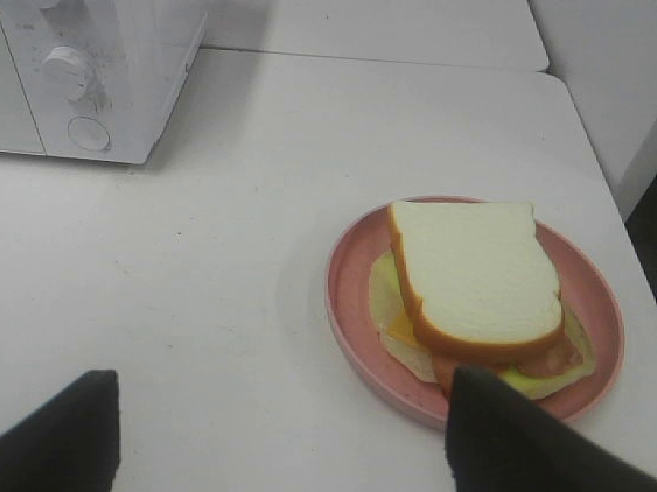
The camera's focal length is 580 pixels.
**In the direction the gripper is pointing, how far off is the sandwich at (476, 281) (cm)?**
26cm

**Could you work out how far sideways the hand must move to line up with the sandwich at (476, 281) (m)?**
right by 0.14m

